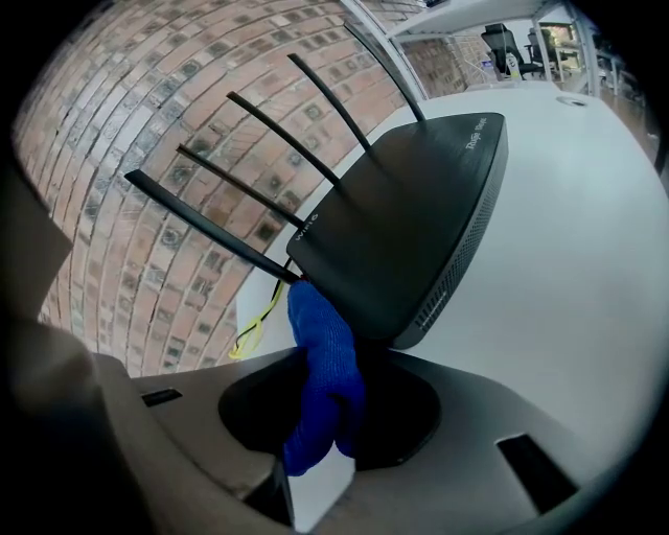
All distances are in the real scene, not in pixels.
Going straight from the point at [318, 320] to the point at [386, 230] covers 75 mm.
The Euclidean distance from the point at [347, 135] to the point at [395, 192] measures 420 mm.
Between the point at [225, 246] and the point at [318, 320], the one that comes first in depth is the point at [318, 320].
